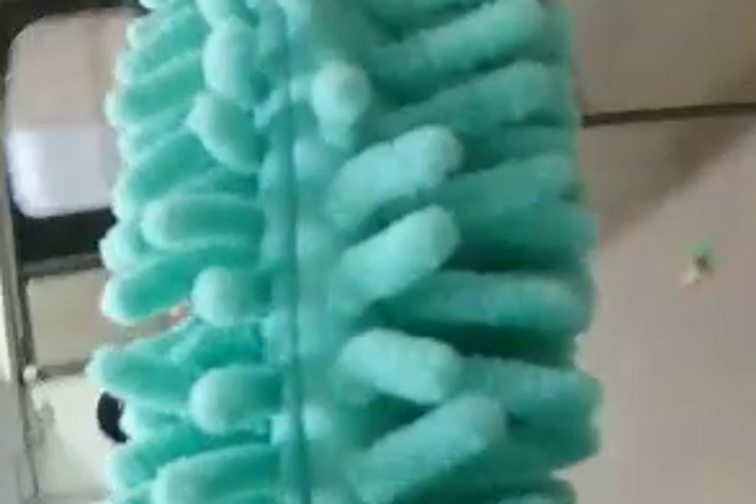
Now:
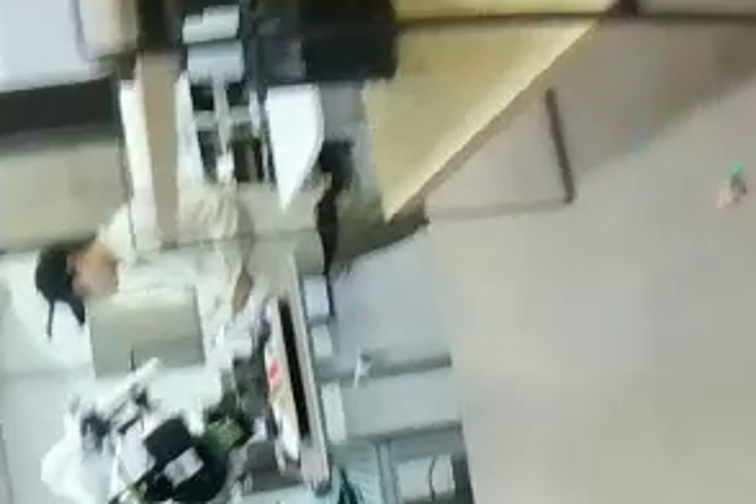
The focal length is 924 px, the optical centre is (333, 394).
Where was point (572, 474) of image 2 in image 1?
out of view
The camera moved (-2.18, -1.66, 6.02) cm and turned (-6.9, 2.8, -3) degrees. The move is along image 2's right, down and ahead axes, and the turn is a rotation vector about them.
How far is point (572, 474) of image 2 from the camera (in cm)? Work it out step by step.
In image 1: out of view, so can't triangulate
Depth ≈ 84.3 cm
